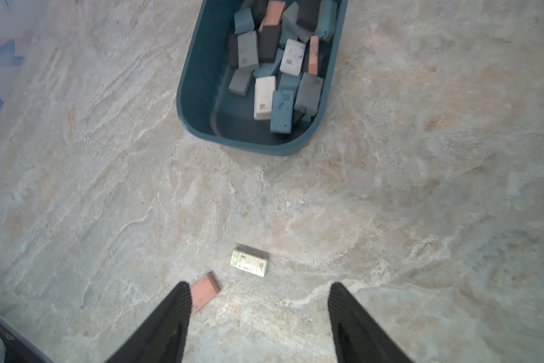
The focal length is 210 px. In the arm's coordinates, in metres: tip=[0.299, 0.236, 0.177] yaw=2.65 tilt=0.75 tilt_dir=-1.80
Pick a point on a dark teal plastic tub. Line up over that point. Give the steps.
Dark teal plastic tub: at (216, 113)
Where the gripper would land: (294, 256)
Offset right in the picture ≈ -0.100 m
Offset up in the picture ≈ 0.172 m
Picture right, in the arm's axes = (cos(yaw), sin(yaw)) = (cos(2.65), sin(2.65)) = (-0.882, 0.472)
Picture up, in the arm's axes = (-sin(yaw), cos(yaw)) = (-0.472, -0.882)
Move = offset right * picture right + offset up * picture up = -0.100 * (-0.882, 0.472) + 0.172 * (-0.472, -0.882) = (0.007, -0.199) m
Target = tip + move = (0.299, 0.236) + (0.007, -0.199) = (0.306, 0.037) m
Distance to move = sqrt(0.007^2 + (-0.199)^2) = 0.199 m
Already lined up (within 0.02 m)? 0.199 >= 0.02, so no
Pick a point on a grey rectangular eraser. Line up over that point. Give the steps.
Grey rectangular eraser: at (311, 82)
Where the gripper would land: (294, 256)
Offset right in the picture ≈ 0.029 m
Offset up in the picture ≈ 0.181 m
Picture right, in the arm's axes = (cos(yaw), sin(yaw)) = (cos(2.65), sin(2.65)) = (-0.882, 0.472)
Picture up, in the arm's axes = (-sin(yaw), cos(yaw)) = (-0.472, -0.882)
Move = offset right * picture right + offset up * picture up = 0.029 * (-0.882, 0.472) + 0.181 * (-0.472, -0.882) = (-0.111, -0.146) m
Target = tip + move = (0.299, 0.236) + (-0.111, -0.146) = (0.188, 0.090) m
Distance to move = sqrt((-0.111)^2 + (-0.146)^2) = 0.183 m
Already lined up (within 0.02 m)? 0.183 >= 0.02, so no
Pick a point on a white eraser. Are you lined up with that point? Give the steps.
White eraser: at (294, 47)
Where the gripper would land: (294, 256)
Offset right in the picture ≈ 0.011 m
Offset up in the picture ≈ 0.236 m
Picture right, in the arm's axes = (cos(yaw), sin(yaw)) = (cos(2.65), sin(2.65)) = (-0.882, 0.472)
Picture up, in the arm's axes = (-sin(yaw), cos(yaw)) = (-0.472, -0.882)
Move = offset right * picture right + offset up * picture up = 0.011 * (-0.882, 0.472) + 0.236 * (-0.472, -0.882) = (-0.121, -0.203) m
Target = tip + move = (0.299, 0.236) + (-0.121, -0.203) = (0.178, 0.033) m
Distance to move = sqrt((-0.121)^2 + (-0.203)^2) = 0.236 m
Lined up (within 0.02 m)? 0.236 >= 0.02, so no
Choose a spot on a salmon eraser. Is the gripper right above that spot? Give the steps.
Salmon eraser: at (313, 52)
Where the gripper would land: (294, 256)
Offset right in the picture ≈ 0.033 m
Offset up in the picture ≈ 0.214 m
Picture right, in the arm's axes = (cos(yaw), sin(yaw)) = (cos(2.65), sin(2.65)) = (-0.882, 0.472)
Picture up, in the arm's axes = (-sin(yaw), cos(yaw)) = (-0.472, -0.882)
Move = offset right * picture right + offset up * picture up = 0.033 * (-0.882, 0.472) + 0.214 * (-0.472, -0.882) = (-0.130, -0.173) m
Target = tip + move = (0.299, 0.236) + (-0.130, -0.173) = (0.169, 0.063) m
Distance to move = sqrt((-0.130)^2 + (-0.173)^2) = 0.216 m
Lined up (within 0.02 m)? 0.216 >= 0.02, so no
